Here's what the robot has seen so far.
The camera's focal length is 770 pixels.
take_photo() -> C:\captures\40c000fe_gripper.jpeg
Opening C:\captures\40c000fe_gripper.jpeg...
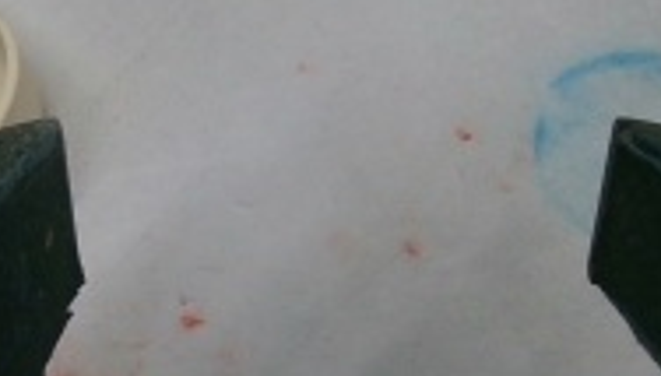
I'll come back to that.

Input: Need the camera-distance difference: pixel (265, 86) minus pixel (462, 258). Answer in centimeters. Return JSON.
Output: {"estimate_cm": 2.8}
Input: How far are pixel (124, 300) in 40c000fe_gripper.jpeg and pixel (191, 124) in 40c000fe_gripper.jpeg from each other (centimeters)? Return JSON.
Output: {"estimate_cm": 4.4}
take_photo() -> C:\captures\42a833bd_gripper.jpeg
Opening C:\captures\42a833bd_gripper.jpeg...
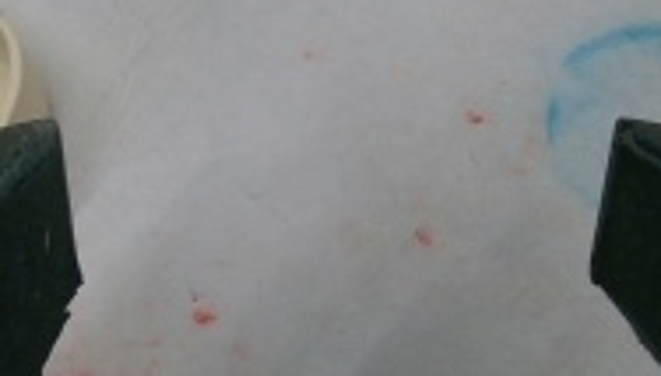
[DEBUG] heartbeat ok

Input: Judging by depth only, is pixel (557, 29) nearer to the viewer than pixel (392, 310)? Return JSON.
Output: {"estimate": false}
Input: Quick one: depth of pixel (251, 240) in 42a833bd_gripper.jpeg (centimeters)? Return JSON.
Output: {"estimate_cm": 15.6}
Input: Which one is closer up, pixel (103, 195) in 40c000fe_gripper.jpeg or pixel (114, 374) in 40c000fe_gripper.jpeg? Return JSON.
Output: {"estimate": "pixel (114, 374) in 40c000fe_gripper.jpeg"}
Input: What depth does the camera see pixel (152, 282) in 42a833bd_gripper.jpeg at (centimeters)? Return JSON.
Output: {"estimate_cm": 15.5}
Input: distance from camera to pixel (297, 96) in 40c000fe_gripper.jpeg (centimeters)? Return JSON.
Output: {"estimate_cm": 17.6}
